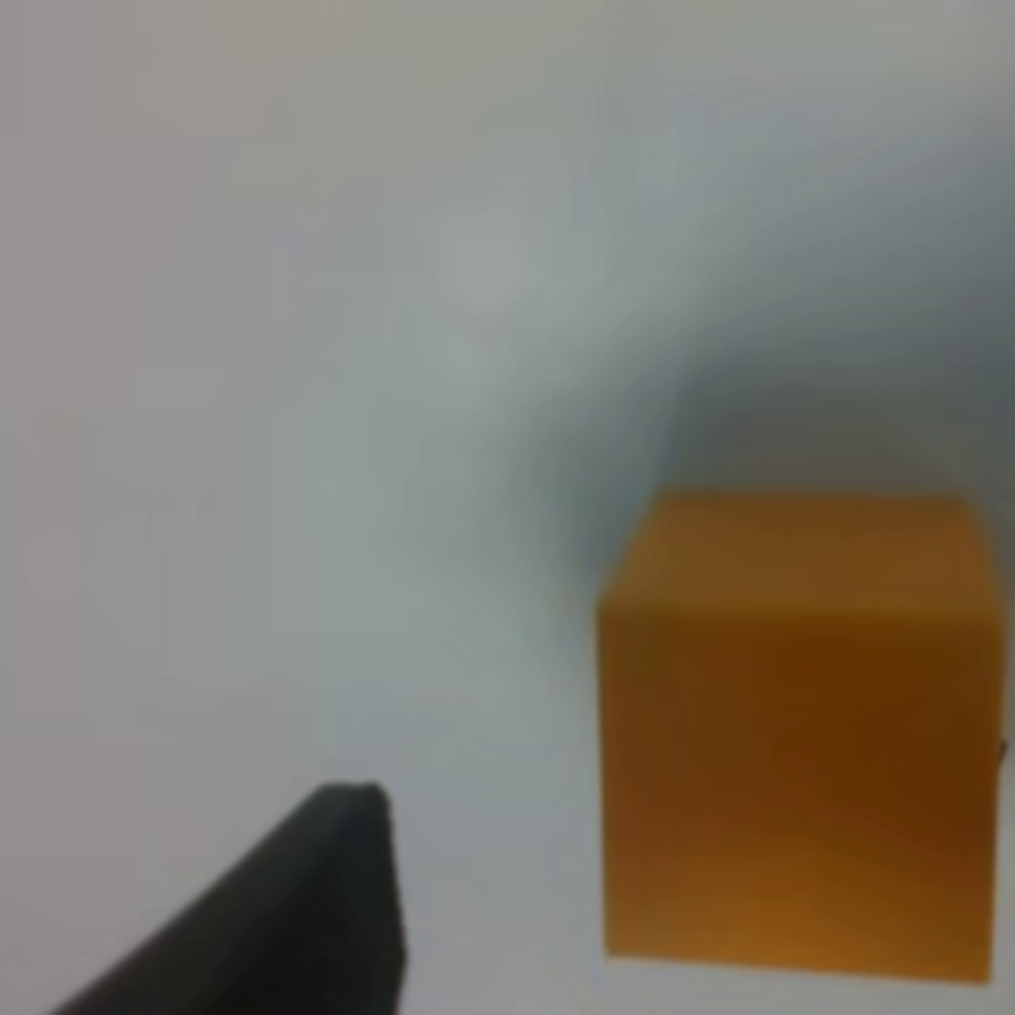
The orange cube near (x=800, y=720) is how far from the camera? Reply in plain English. The orange cube near (x=800, y=720) lies at roughly 11.8 centimeters from the camera.
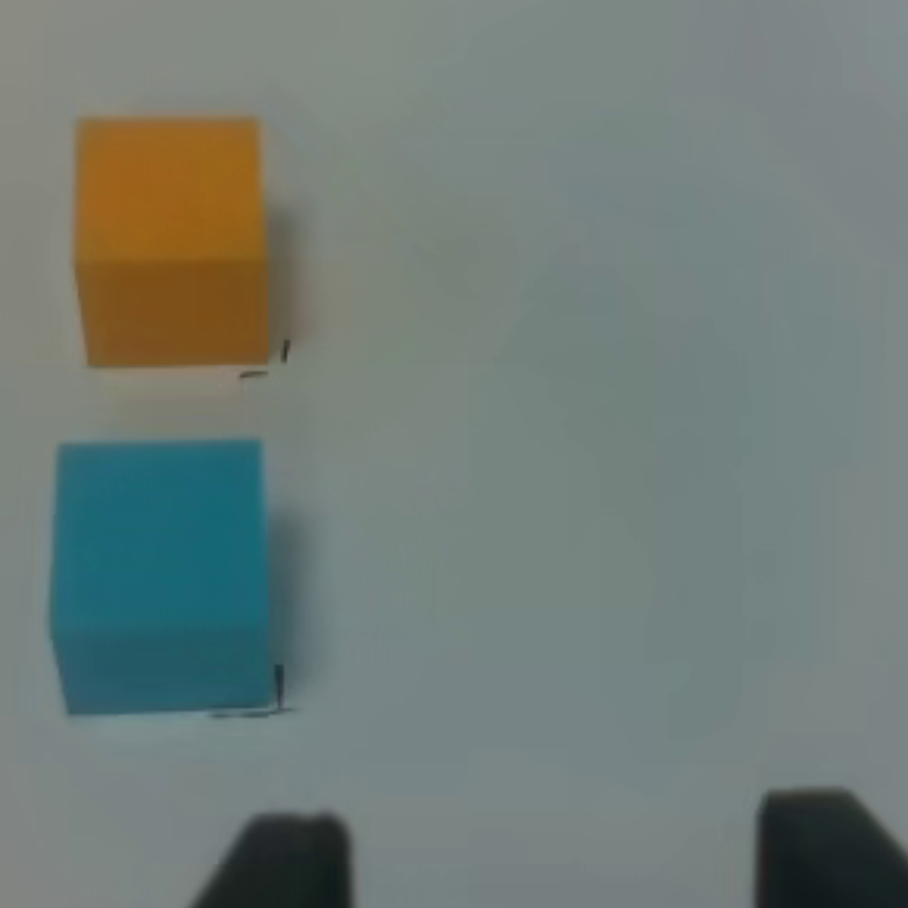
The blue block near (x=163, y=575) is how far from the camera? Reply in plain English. The blue block near (x=163, y=575) lies at roughly 35.5 centimeters from the camera.
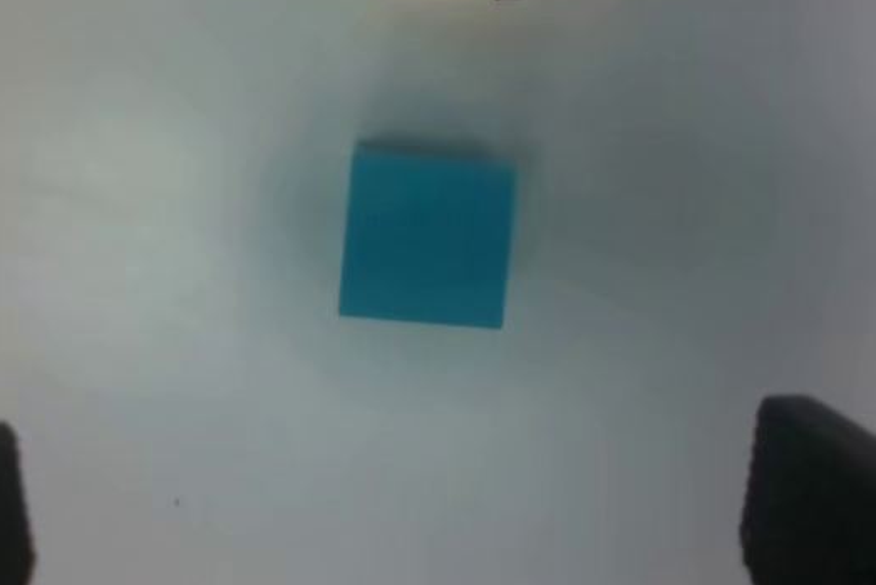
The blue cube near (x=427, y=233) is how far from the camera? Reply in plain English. The blue cube near (x=427, y=233) lies at roughly 24.0 centimeters from the camera.
